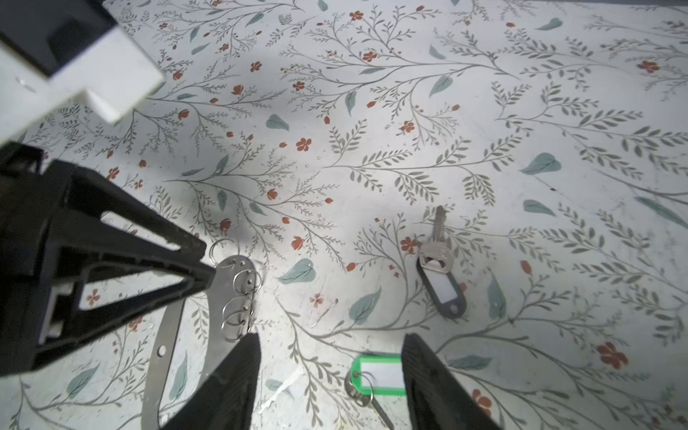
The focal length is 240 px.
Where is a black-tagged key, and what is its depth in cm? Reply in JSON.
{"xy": [441, 282], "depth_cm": 18.5}
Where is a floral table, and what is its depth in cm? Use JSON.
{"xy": [484, 111], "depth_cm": 23.5}
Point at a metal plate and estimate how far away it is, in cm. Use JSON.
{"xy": [223, 294], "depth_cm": 21.0}
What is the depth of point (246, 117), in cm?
28.6
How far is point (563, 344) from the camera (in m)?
0.161
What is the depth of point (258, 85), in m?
0.302
